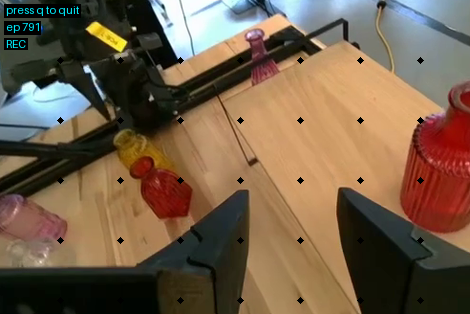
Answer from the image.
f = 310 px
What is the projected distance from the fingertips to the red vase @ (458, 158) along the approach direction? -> Approx. 0.085 m
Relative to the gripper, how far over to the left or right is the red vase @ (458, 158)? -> Right by 0.111 m
